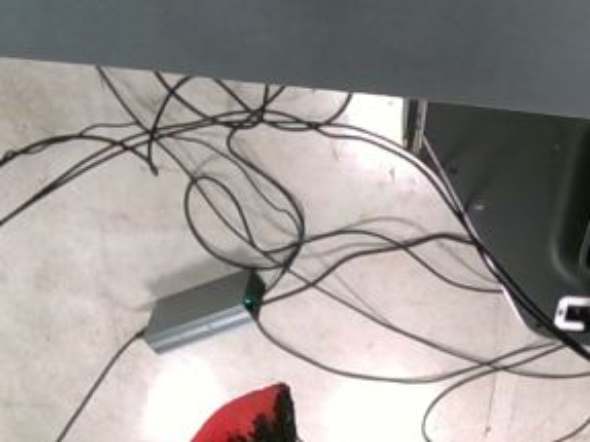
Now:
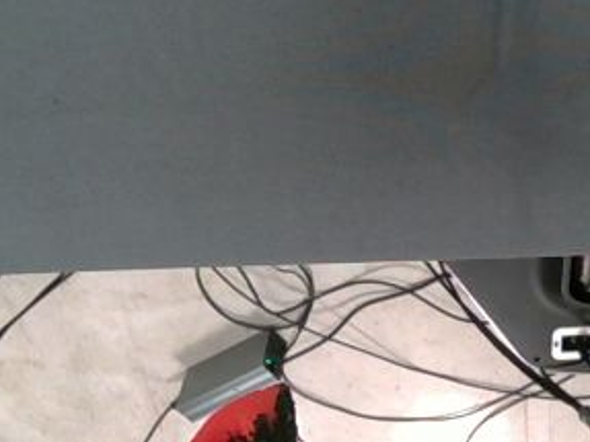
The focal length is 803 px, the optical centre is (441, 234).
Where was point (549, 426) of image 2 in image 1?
[513, 402]
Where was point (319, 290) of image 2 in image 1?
[309, 235]
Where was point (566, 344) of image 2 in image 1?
[570, 313]
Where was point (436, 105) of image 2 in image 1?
out of view
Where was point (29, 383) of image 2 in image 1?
out of view
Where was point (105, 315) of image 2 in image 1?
[81, 233]
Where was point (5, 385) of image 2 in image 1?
out of view
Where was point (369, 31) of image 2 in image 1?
out of view
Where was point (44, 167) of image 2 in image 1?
out of view
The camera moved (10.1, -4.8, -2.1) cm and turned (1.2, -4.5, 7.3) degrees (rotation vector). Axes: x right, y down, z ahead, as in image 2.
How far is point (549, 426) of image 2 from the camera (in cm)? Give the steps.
Same point in image 1: (513, 402)
Lens distortion: small
Corrected for the turn = (513, 402) rotated by (-1.2, 4.5, -7.3) degrees = (600, 407)
Shift in x = 600 - 549 = 51 px
Pixels from centre = 600 - 441 = 159 px
Depth = (focal length * move right - pixels from centre * move ahead) / shift = (803 * 10.1 - 159 * (-2.1)) / 51 = (8110.3 - (-333.9)) / 51 = 8444.2 / 51 = 165.6 cm
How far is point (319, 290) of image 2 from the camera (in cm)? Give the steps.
Same point in image 1: (309, 235)
Lens distortion: small
Corrected for the turn = (309, 235) rotated by (-1.2, 4.5, -7.3) degrees = (375, 264)
Shift in x = 375 - 319 = 56 px
Pixels from centre = 375 - 441 = -66 px
Depth = (focal length * move right - pixels from centre * move ahead) / shift = (803 * 10.1 - (-66) * (-2.1)) / 56 = (8110.3 - 138.6) / 56 = 7971.7 / 56 = 142.4 cm
